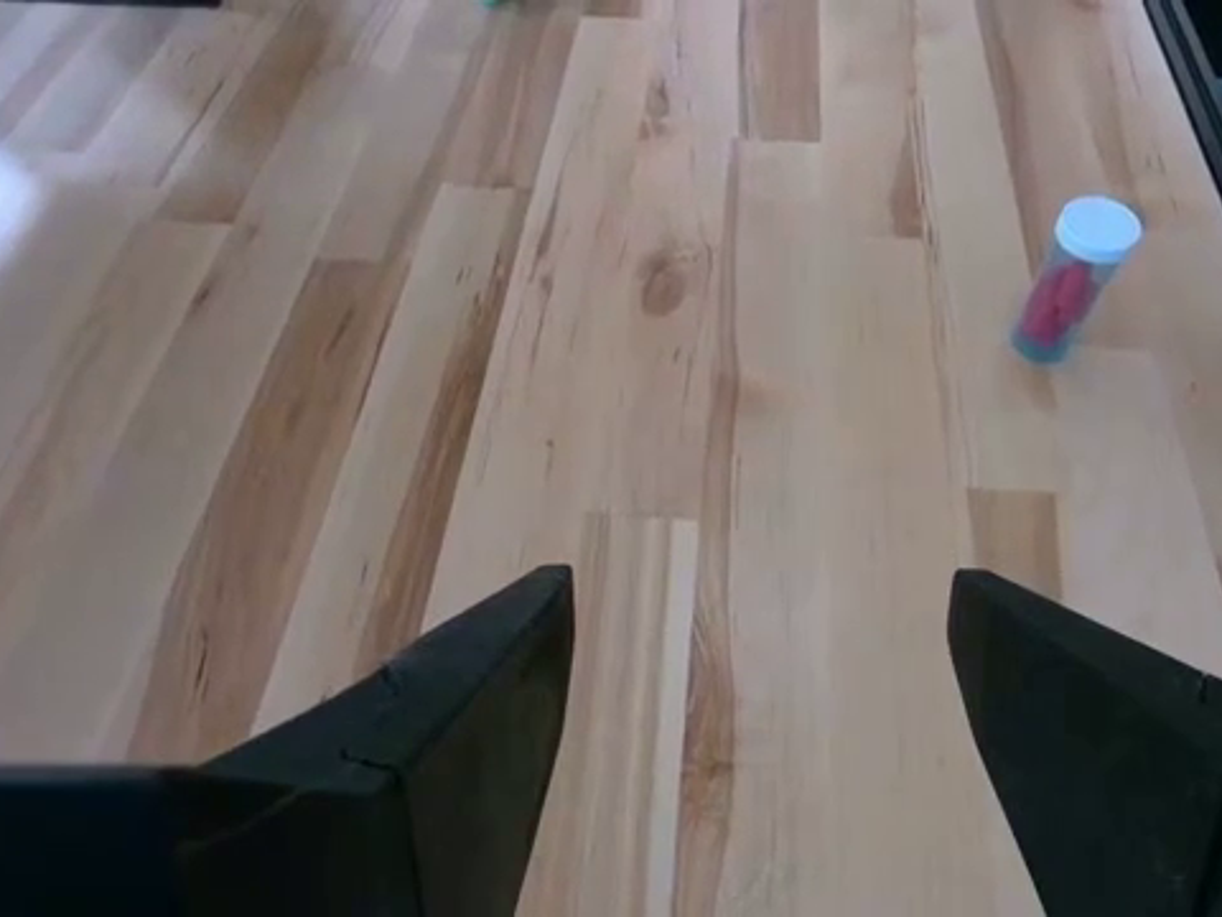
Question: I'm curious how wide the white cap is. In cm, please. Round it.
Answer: about 3 centimetres

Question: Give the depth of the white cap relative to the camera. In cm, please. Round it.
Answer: about 28 centimetres

